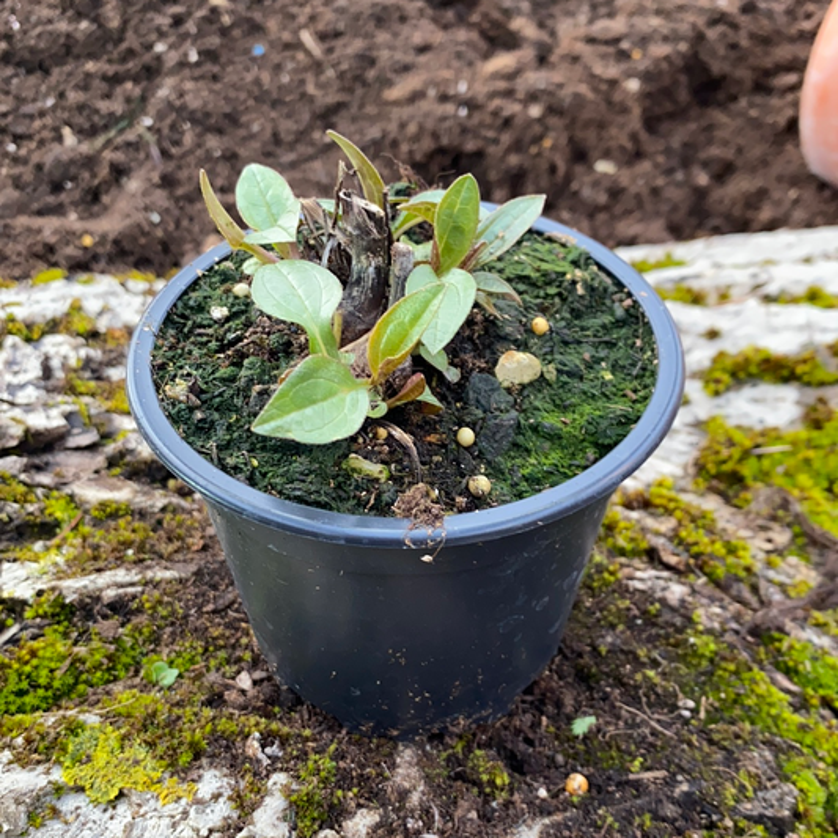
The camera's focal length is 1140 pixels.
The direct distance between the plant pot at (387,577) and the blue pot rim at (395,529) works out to 2 cm.
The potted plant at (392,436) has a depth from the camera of 28 cm.
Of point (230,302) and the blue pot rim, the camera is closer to the blue pot rim.
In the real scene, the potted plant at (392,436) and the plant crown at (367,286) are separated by 4 cm, point to point.
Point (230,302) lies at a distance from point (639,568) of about 17 cm.
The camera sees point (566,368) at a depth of 30 cm.
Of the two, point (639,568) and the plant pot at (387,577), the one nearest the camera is the plant pot at (387,577).
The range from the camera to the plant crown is 28 cm.
